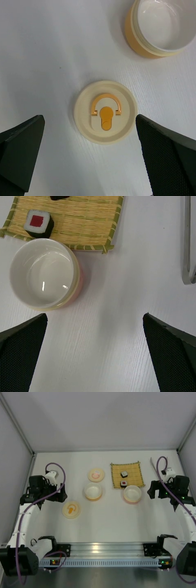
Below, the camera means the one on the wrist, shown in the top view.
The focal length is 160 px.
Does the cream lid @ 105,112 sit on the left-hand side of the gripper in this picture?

no

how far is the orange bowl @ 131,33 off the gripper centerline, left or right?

It comes to 7.0cm right.

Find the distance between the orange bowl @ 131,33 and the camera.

It's 26.1cm away.

